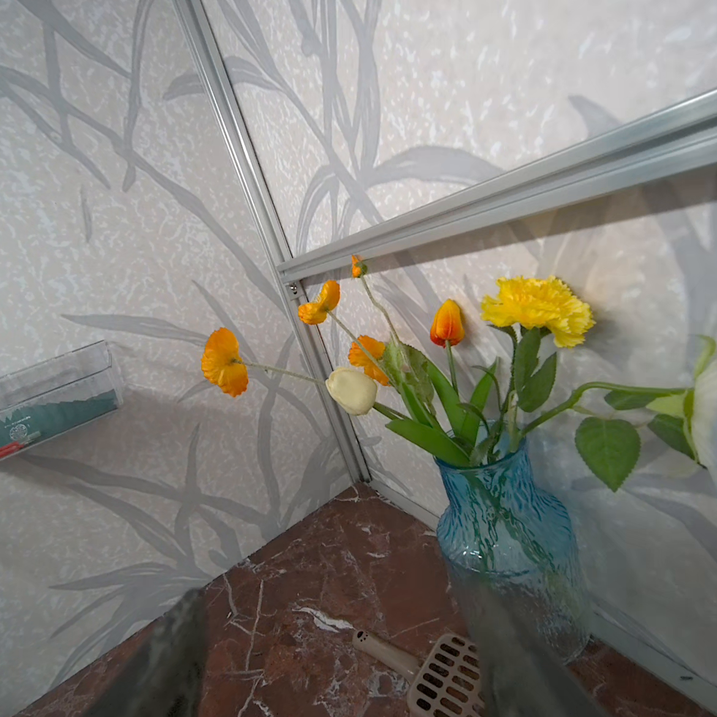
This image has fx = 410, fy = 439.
Question: The gripper should point straight at the beige scoop at (444, 697). How far must it move in each in-plane direction, in m? Roughly is fine.
Answer: right by 0.09 / down by 0.32

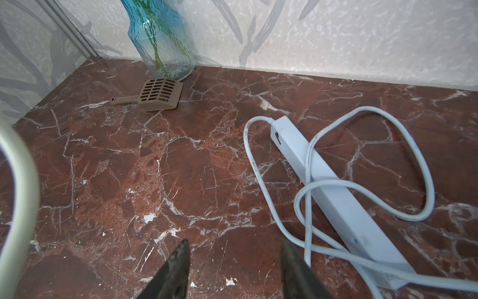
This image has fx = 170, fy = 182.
Question: The gripper should point straight at the slotted brown scoop at (160, 94). How far must it move in each in-plane direction, in m? Roughly is fine.
Answer: left by 0.18 / up by 0.02

